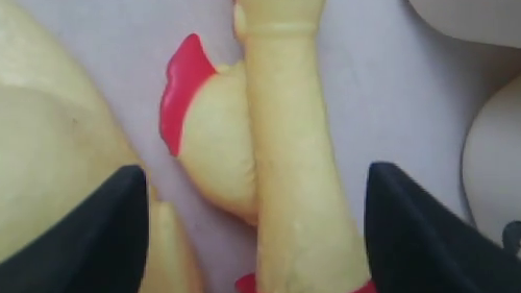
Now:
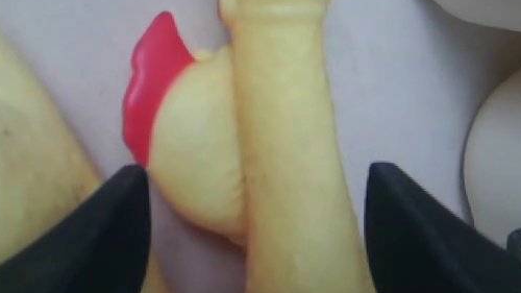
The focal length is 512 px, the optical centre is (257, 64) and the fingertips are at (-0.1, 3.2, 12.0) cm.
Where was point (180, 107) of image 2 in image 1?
[204, 108]
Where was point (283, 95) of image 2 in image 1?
[283, 93]
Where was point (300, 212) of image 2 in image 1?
[297, 187]
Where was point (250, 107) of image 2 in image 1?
[258, 106]
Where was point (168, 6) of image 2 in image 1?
[195, 29]
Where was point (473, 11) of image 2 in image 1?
[457, 29]
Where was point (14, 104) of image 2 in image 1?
[79, 104]
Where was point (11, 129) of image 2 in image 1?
[78, 120]
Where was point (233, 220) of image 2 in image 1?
[248, 200]
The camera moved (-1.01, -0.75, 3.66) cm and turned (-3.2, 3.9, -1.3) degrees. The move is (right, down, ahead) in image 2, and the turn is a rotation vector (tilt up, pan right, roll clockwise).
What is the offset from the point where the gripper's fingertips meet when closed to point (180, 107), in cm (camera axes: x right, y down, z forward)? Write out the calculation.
Match in image 1: (204, 108)
Lens distortion: small
With the camera's turn undone = (204, 108) rotated by (3.2, -3.9, 1.3) degrees = (168, 78)
Shift in y = 78 - 107 = -29 px
Pixels from centre = 78 - 64 = 14 px
Depth = (focal length * move down - pixels from centre * move ahead) / shift = (512 * (-0.75) - 14 * 3.66) / (-29) = (-384 - 51.24) / (-29) = -435.24 / (-29) = 15.0 cm
Right of the camera = (x - centre x) * depth / focal length = (180 - 257) * 15.0 / 512 = -2.3 cm
Down from the camera = (y - centre y) * depth / focal length = (107 - 64) * 15.0 / 512 = 1.3 cm
From the fingertips = (right, down, depth) - fingertips = (-2.3, 1.3, 15.0) - (-0.1, 3.2, 12.0) = (-2.2, -1.9, 3.0) cm
Would closing now pinch that exact spot? no
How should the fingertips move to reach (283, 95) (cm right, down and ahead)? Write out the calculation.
Match in image 1: (283, 93)
Lens distortion: small
With the camera's turn undone = (283, 93) rotated by (3.2, -3.9, 1.3) degrees = (248, 65)
Shift in x = 248 - 283 = -35 px
Pixels from centre = 248 - 257 = -9 px
Depth = (focal length * move right - pixels from centre * move ahead) / shift = (512 * (-1.01) - (-9) * 3.66) / (-35) = (-517.12 - (-32.94)) / (-35) = -484.18 / (-35) = 13.8 cm
Right of the camera = (x - centre x) * depth / focal length = (283 - 257) * 13.8 / 512 = 0.7 cm
Down from the camera = (y - centre y) * depth / focal length = (95 - 64) * 13.8 / 512 = 0.8 cm
From the fingertips = (right, down, depth) - fingertips = (0.7, 0.8, 13.8) - (-0.1, 3.2, 12.0) = (0.8, -2.4, 1.8) cm
Would closing now pinch that exact spot? no
